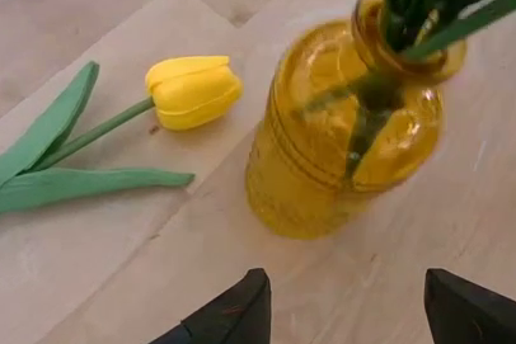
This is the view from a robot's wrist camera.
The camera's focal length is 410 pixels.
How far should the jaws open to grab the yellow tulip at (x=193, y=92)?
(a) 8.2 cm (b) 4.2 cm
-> b
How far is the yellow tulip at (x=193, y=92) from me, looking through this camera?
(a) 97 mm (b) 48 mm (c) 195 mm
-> c
